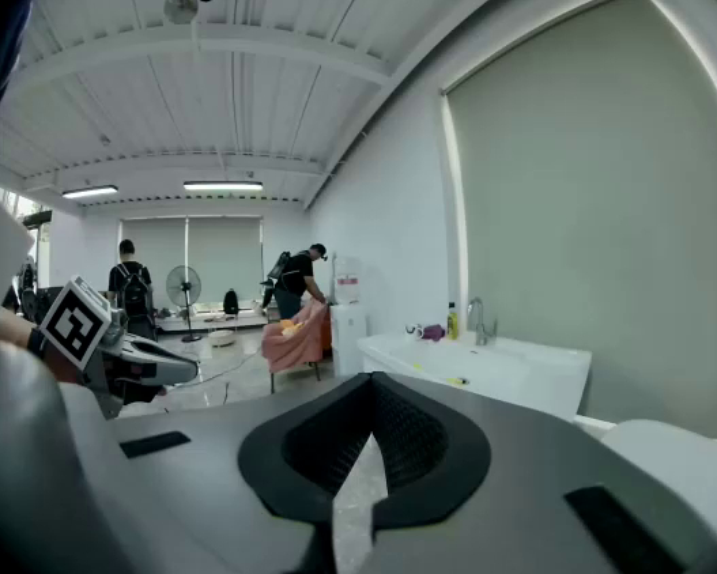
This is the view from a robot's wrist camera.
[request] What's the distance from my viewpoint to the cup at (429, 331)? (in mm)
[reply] 1180 mm.
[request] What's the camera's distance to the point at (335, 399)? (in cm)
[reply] 8.4 cm.
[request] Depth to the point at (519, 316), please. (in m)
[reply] 0.944 m.
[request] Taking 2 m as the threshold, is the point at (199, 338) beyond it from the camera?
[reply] Yes.
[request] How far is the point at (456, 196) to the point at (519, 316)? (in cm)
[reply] 85.6 cm.
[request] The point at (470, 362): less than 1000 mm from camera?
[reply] Yes.
